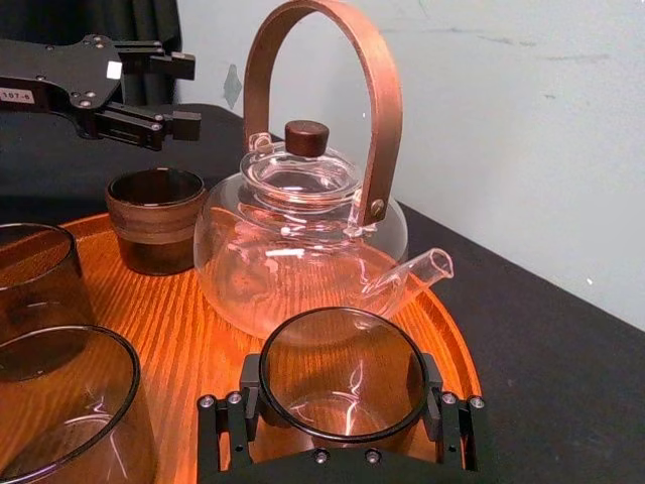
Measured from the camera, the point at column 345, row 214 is 23 cm away.
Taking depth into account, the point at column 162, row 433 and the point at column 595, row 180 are 35 cm apart.
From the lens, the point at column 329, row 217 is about 23 cm away.
